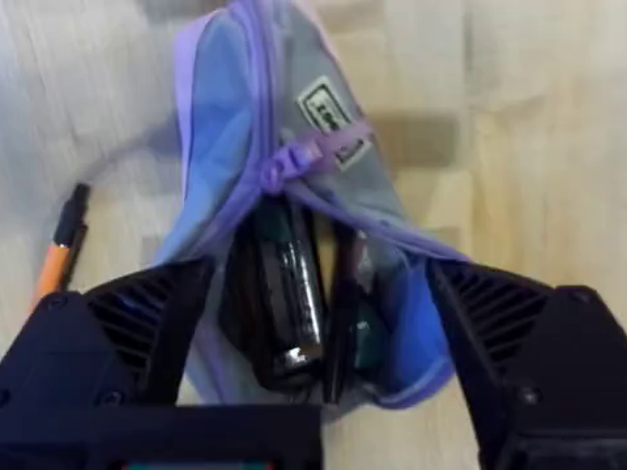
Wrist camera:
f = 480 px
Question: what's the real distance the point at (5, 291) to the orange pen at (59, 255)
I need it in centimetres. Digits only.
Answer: 4.3

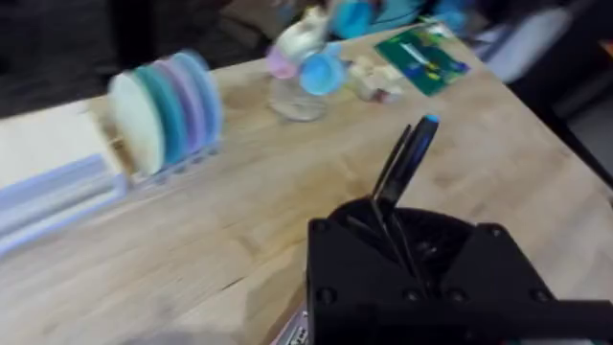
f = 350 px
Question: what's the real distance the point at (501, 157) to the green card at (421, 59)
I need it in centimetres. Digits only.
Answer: 24.9

